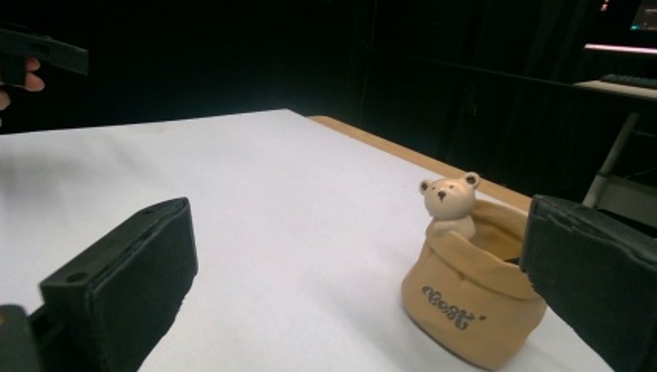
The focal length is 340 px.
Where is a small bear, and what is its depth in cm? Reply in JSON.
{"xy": [448, 192], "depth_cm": 18.8}
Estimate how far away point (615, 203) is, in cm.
140.1
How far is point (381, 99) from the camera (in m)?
1.597
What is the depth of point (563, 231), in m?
0.073
